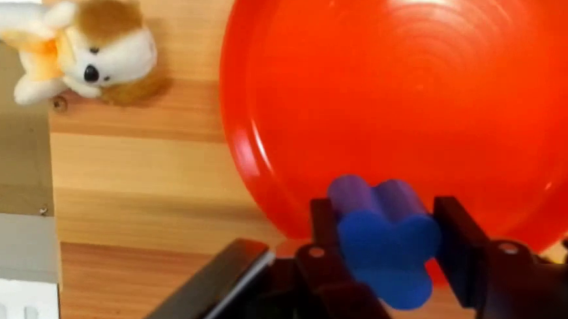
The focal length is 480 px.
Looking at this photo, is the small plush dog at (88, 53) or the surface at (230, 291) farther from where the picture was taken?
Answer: small plush dog at (88, 53)
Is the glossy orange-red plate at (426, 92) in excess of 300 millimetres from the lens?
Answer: no
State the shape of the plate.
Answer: Round
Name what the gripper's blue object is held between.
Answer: The gripper's black fingers
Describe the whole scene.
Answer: A black gripper holds a blue object with rounded lobes over a wooden surface. Below it is a glossy orange-red plate, and a white and brown plush toy lies near the top left. Grey and white surfaces run along the left edge.
